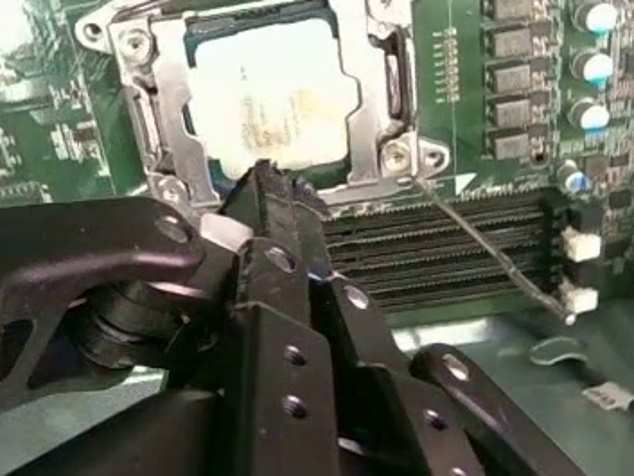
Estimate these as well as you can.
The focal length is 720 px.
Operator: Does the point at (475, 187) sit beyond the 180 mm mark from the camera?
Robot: yes
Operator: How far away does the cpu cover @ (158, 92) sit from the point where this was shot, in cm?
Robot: 20.2 cm.
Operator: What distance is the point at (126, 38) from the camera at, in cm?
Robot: Roughly 19.4 cm from the viewpoint.
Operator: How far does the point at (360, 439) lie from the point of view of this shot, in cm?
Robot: 9.8 cm from the camera.
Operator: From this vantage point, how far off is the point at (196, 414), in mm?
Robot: Close to 82 mm.
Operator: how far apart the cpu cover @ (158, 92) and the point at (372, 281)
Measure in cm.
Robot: It's about 9.5 cm.
